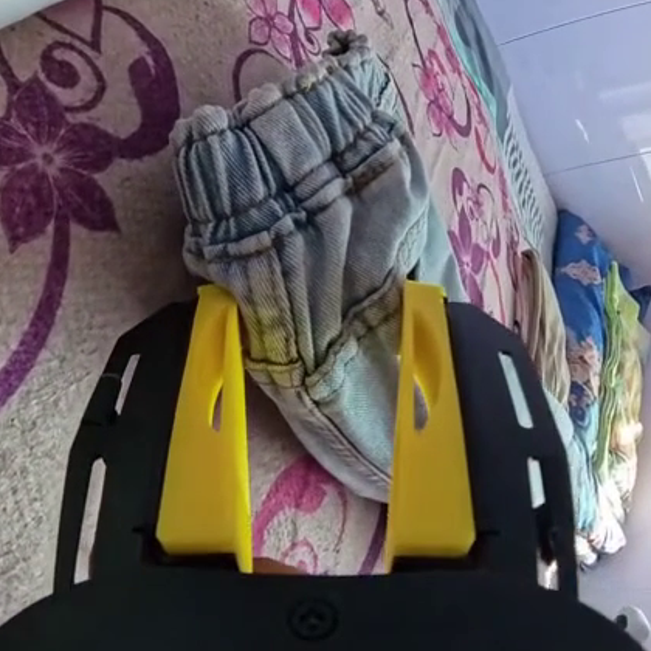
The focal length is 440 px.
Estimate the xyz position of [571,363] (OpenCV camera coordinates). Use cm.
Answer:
(82.7, 14.2, 134.0)

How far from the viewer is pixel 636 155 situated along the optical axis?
4.941 feet

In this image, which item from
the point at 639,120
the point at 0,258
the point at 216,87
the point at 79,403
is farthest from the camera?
the point at 639,120

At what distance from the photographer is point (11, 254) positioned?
0.15m

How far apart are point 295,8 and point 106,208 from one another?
0.984ft

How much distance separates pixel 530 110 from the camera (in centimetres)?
152.7

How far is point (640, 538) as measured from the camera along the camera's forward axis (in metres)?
1.47

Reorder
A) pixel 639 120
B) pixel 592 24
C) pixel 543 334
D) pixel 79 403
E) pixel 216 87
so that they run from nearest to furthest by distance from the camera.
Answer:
pixel 79 403, pixel 216 87, pixel 543 334, pixel 592 24, pixel 639 120

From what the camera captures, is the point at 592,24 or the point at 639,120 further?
the point at 639,120

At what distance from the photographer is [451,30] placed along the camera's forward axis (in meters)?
0.86

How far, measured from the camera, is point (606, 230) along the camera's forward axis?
73.75 inches

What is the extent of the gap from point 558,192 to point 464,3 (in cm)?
107.9

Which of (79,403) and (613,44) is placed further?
(613,44)

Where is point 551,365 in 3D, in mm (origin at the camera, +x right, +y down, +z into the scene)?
(518, 99, 929)

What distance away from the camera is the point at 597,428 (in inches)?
50.31

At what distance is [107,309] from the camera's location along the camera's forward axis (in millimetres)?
187

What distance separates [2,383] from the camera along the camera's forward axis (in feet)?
0.47

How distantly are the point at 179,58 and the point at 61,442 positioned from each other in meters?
0.23

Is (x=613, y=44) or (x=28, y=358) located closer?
(x=28, y=358)

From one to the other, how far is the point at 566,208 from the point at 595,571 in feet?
5.43

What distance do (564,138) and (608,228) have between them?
575mm

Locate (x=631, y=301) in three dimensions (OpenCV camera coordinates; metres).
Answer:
(1.423, -0.080, 1.735)

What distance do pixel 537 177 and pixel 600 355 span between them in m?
0.74
